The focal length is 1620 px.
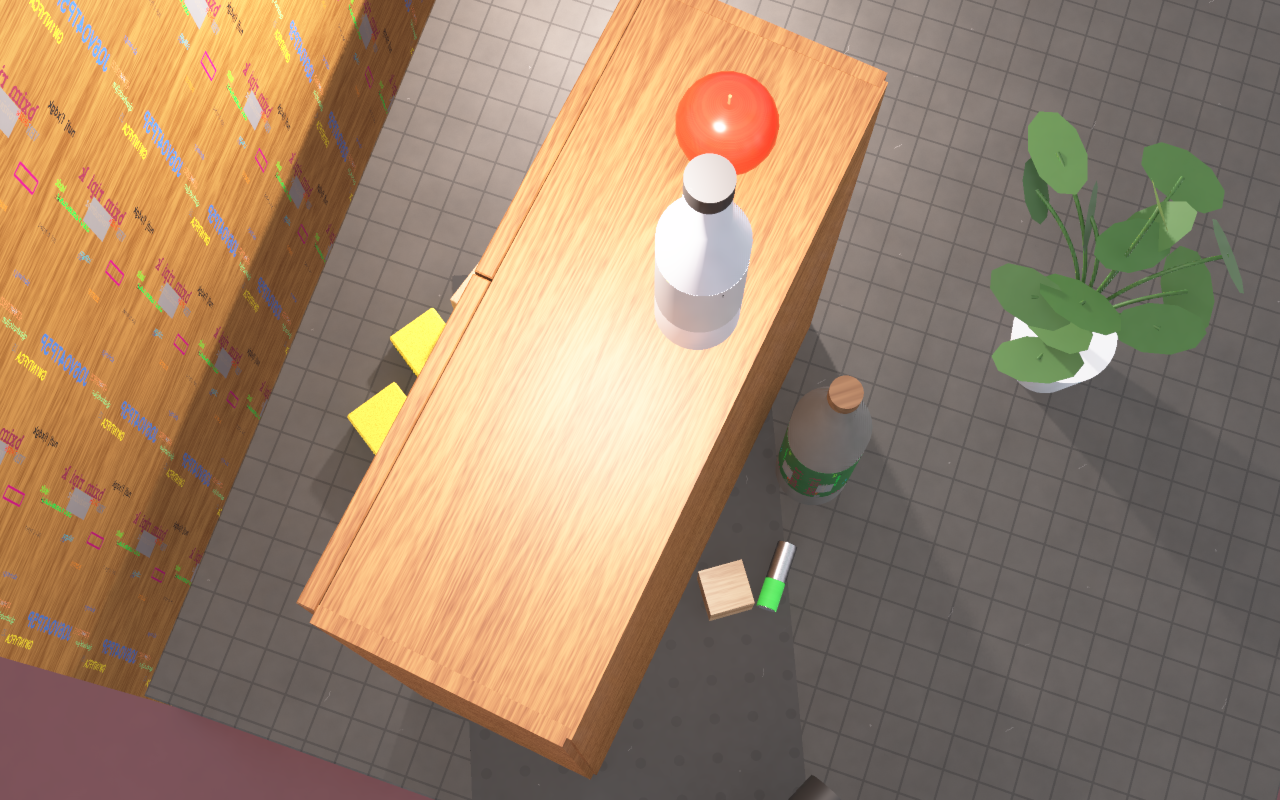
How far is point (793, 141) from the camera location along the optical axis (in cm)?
116.4

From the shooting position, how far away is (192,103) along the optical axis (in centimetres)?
161.5

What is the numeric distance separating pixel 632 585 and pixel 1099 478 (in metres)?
0.777

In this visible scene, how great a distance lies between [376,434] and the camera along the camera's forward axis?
5.469 feet

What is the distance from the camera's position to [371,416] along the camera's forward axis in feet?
5.486

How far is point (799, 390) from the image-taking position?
1.713 meters

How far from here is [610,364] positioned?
44.10 inches

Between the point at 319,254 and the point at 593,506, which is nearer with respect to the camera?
the point at 593,506

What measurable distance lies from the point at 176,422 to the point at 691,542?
0.749 m

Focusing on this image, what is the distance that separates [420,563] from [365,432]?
0.604m

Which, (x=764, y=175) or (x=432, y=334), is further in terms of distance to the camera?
(x=432, y=334)

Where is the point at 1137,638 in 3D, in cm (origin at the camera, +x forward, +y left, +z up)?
(164.3, -50.5, -24.2)

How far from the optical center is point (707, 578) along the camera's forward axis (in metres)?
1.614

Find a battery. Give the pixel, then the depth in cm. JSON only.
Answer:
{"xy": [776, 576], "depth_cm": 163.9}

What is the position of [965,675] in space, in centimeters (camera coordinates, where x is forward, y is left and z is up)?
(163.4, -32.8, -27.8)

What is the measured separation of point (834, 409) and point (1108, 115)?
2.012 feet

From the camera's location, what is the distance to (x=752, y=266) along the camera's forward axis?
1139mm

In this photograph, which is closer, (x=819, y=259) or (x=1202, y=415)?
(x=819, y=259)
